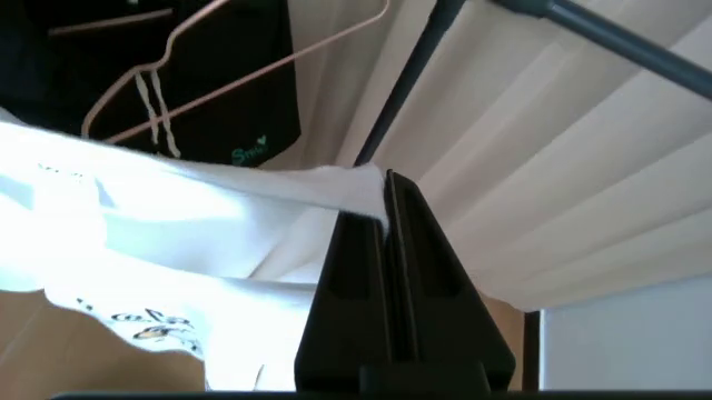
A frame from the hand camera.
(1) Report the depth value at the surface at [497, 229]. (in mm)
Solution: Looks like 1061 mm.
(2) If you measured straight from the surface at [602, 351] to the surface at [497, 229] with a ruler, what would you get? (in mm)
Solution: That's roughly 548 mm.
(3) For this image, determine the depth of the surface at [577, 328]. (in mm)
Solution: Around 1270 mm.
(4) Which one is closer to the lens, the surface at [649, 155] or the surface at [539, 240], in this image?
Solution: Pretty sure it's the surface at [649, 155].
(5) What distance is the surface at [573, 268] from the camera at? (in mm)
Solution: 1115 mm from the camera.
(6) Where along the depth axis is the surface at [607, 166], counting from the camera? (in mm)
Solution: The surface at [607, 166] sits about 720 mm away.
